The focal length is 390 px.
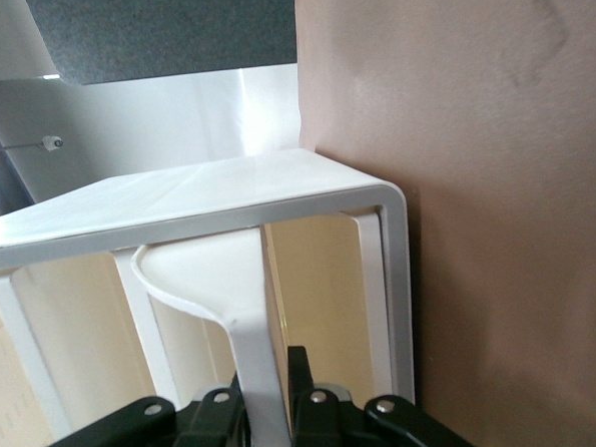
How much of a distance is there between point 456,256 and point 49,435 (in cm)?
26.6

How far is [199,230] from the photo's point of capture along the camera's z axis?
20.5 centimetres

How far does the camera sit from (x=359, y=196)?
0.208m

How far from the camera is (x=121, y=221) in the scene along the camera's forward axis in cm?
20.8

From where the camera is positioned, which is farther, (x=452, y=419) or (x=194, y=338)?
(x=194, y=338)

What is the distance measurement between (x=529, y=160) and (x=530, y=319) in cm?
5.4

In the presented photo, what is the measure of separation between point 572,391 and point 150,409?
126mm

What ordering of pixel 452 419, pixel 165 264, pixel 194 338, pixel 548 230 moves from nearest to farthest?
pixel 548 230 → pixel 165 264 → pixel 452 419 → pixel 194 338

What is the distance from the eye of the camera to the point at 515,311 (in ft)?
0.460

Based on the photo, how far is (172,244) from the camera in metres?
0.213

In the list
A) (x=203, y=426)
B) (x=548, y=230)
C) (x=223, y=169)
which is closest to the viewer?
(x=203, y=426)

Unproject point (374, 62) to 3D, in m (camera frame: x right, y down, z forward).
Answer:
(0.050, -0.105, 0.256)

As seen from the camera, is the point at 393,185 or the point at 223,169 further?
the point at 223,169

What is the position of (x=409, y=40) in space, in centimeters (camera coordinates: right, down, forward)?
(5.7, -9.4, 20.1)

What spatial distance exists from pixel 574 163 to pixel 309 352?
47.7cm

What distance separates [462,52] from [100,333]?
0.285 m

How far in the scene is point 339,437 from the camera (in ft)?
0.300

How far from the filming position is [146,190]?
32.0 centimetres

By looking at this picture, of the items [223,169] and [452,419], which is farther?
[223,169]

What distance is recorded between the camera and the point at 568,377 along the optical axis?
0.384 feet

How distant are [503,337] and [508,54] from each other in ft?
0.337

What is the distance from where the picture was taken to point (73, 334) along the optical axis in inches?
9.73

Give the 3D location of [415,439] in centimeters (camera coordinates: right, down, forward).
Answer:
(2.9, 5.4, 9.5)
